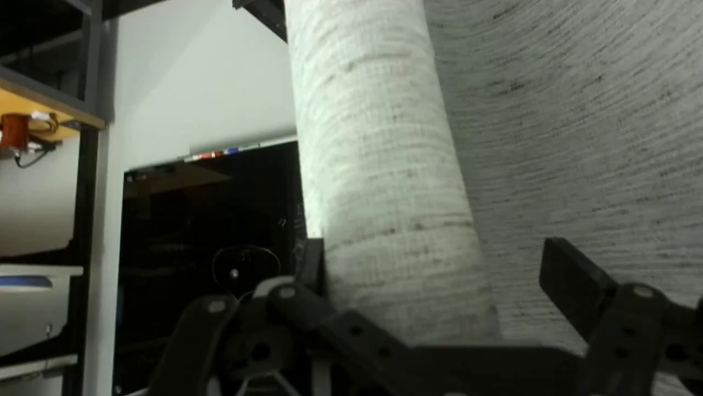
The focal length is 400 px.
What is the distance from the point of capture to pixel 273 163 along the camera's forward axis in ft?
5.259

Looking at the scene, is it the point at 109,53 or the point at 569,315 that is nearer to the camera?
the point at 569,315

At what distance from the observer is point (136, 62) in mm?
1733

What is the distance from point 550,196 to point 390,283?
13.6cm

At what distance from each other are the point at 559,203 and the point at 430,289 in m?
0.125

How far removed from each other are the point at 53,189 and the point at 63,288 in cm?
43.5

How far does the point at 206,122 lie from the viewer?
161.5 centimetres

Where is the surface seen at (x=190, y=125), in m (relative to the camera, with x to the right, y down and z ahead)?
(-0.656, -0.297, 1.634)

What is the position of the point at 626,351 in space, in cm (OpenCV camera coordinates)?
(5.8, 3.2, 8.5)

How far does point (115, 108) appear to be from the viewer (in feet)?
5.713

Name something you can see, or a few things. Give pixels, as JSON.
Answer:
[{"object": "black board", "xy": [203, 264]}]

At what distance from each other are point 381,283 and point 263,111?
1505mm

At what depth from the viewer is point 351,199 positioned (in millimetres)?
154

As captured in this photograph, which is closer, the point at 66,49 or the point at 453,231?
the point at 453,231

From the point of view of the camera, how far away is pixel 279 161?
1.600 m

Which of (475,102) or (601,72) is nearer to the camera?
(601,72)

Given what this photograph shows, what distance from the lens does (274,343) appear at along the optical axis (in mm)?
115

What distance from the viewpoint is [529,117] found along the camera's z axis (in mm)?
245
